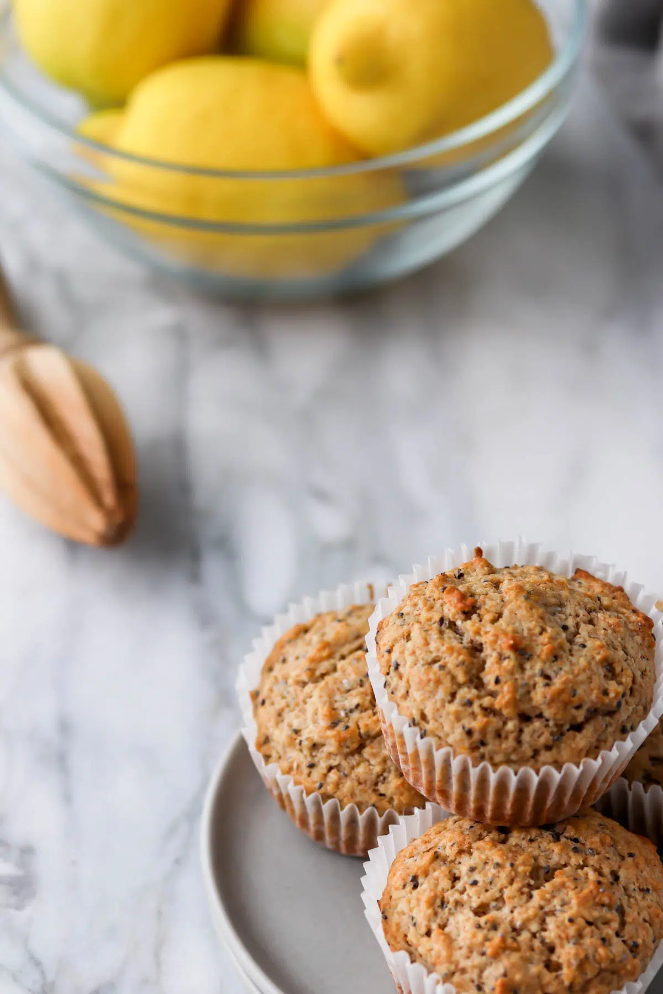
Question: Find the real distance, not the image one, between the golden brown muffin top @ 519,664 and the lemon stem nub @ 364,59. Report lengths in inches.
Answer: 8.1 inches.

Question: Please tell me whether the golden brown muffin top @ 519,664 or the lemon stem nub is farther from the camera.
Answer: The lemon stem nub.

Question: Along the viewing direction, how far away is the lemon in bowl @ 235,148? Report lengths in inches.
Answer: 20.8 inches.

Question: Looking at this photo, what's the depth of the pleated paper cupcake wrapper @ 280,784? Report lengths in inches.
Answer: 16.6 inches.

